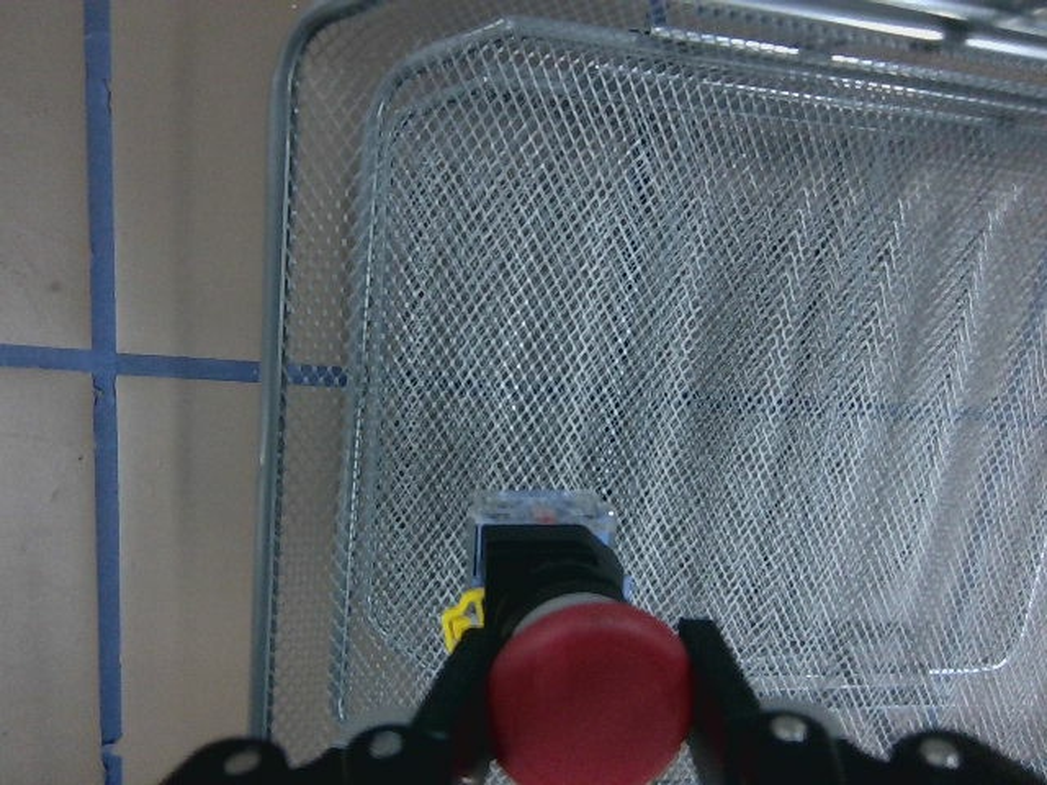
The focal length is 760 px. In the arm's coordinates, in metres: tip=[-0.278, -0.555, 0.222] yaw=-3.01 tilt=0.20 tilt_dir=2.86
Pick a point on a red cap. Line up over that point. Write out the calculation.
Red cap: at (586, 686)
Going straight down, the gripper lands at: (582, 666)
Error right in the image ≈ -0.006 m
Error up in the image ≈ 0.010 m (measured parallel to the ground, though from here the point appears below the landing spot)
Image right, in the arm's axes = (cos(yaw), sin(yaw)) = (cos(-3.01), sin(-3.01)) = (-0.991, -0.131)
Image up, in the arm's axes = (-sin(yaw), cos(yaw)) = (0.131, -0.991)
Move = error right × image right + error up × image up = -0.006 × (-0.991, -0.131) + 0.010 × (0.131, -0.991) = (0.007, -0.009) m
New position = tip + move = (-0.278, -0.555) + (0.007, -0.009) = (-0.271, -0.564) m
Distance to move = √(0.007² + (-0.009)²) = 0.011 m
Lined up to begin with (within 0.02 m)? 0.011 < 0.02, so yes
